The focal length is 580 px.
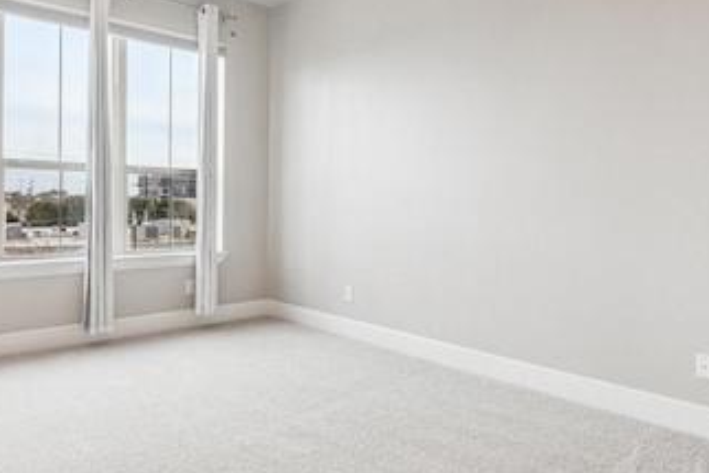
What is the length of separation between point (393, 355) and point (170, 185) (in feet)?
7.63

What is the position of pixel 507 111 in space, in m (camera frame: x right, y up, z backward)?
(0.94, 0.79, -3.59)

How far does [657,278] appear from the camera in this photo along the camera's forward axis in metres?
3.02

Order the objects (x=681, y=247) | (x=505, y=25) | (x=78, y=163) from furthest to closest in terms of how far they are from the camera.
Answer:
1. (x=78, y=163)
2. (x=505, y=25)
3. (x=681, y=247)

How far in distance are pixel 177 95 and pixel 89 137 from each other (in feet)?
3.14

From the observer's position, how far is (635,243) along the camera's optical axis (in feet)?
10.1

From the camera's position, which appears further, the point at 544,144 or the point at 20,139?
the point at 20,139

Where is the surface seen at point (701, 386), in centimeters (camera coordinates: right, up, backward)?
(167, -71, -290)

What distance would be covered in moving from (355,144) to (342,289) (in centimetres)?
118

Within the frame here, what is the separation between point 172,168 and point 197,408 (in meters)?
2.39

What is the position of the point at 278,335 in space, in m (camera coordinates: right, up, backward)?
(-0.62, -0.78, -4.67)

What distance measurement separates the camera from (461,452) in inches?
105

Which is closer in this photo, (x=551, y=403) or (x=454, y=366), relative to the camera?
(x=551, y=403)

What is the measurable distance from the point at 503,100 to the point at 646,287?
1370mm

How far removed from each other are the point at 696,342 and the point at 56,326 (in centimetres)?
406

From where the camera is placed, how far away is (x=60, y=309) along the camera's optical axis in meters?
4.22

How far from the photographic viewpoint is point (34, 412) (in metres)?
2.97

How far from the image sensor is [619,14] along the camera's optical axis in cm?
307

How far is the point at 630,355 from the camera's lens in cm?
312

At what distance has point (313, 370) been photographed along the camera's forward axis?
3.79 metres

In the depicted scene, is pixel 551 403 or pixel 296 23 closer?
pixel 551 403

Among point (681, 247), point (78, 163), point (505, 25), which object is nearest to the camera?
point (681, 247)

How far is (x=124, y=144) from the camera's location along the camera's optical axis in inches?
178
